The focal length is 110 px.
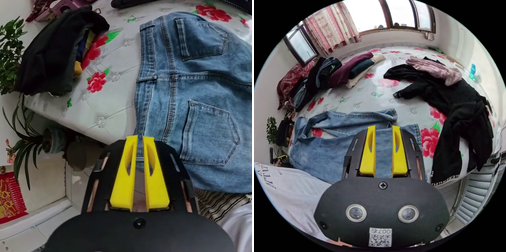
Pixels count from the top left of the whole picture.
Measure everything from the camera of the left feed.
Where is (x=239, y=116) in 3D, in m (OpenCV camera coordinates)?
(0.224, -0.027, 0.147)

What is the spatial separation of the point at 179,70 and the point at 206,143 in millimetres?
166

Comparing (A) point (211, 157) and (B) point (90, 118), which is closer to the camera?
(A) point (211, 157)

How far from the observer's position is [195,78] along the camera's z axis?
0.186 metres

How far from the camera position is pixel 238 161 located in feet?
0.470

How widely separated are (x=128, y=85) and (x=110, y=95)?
5.6 centimetres

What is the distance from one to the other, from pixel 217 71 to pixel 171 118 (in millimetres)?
147

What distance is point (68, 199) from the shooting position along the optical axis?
163.1 cm

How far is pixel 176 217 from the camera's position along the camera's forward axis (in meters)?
0.040

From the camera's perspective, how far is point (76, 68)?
0.328 meters

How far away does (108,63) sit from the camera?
328 millimetres

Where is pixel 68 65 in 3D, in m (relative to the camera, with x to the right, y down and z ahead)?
(-0.177, -0.182, 0.294)

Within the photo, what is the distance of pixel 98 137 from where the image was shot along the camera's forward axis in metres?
0.319

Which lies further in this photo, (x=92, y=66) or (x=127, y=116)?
(x=92, y=66)

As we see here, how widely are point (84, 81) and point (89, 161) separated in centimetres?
74.4

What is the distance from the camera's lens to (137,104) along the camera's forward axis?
24.4 cm

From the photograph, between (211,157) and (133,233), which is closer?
(133,233)
